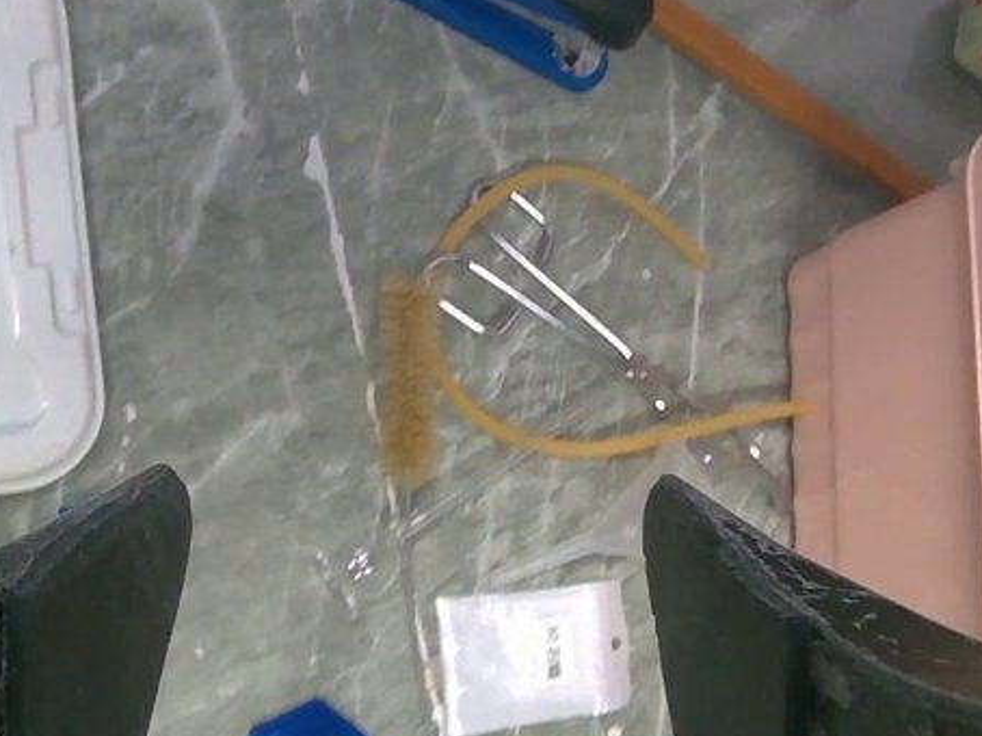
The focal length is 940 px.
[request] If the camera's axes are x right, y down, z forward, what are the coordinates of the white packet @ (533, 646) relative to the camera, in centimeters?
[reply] 3.7, 12.2, 42.2
